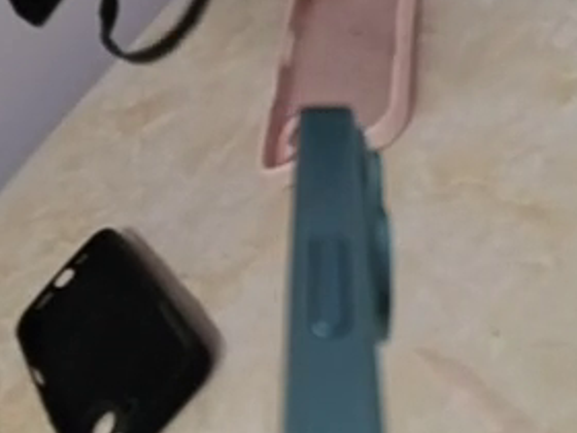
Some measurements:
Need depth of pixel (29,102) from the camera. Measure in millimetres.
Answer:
approx. 730 millimetres
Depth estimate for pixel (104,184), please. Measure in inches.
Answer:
approx. 23.6 inches
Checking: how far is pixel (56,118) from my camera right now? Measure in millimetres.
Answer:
approx. 745 millimetres
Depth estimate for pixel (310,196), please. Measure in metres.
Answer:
approx. 0.117 metres
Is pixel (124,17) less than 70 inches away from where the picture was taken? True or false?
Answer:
true
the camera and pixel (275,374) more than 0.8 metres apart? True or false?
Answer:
false
